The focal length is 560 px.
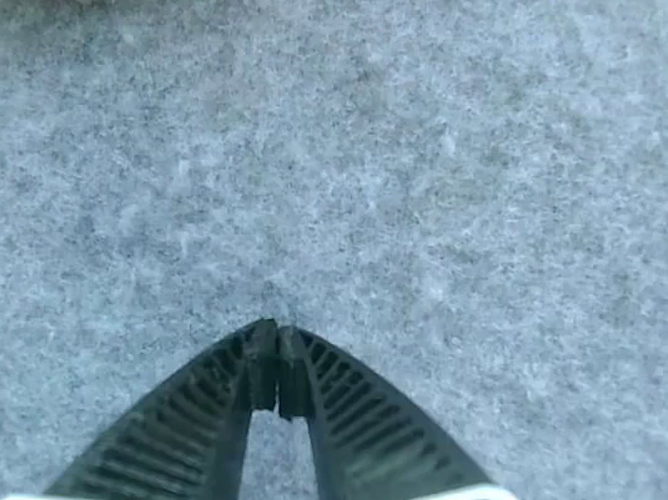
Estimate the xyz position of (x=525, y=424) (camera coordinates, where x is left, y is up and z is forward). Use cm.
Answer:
(-4.8, -4.4, 14.2)

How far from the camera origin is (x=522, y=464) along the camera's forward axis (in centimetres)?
14.1

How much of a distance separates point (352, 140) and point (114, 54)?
7.4 cm

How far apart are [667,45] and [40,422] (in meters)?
0.20

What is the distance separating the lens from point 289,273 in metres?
0.15

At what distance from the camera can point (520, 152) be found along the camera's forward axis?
150mm

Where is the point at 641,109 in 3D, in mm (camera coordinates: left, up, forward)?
(-81, 37, 146)

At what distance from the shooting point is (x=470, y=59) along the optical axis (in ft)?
0.50

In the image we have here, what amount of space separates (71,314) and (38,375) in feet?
0.06

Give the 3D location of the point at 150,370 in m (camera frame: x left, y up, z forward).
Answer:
(0.049, -0.032, 0.153)

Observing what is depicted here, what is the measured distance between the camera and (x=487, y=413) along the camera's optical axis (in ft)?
0.47

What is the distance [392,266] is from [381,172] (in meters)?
0.03

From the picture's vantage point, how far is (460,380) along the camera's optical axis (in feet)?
0.48

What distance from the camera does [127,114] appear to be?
162mm

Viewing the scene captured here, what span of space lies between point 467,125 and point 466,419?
0.08m

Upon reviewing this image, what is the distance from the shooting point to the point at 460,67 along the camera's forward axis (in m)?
0.15

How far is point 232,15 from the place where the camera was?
162 mm

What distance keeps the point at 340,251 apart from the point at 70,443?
0.09 metres
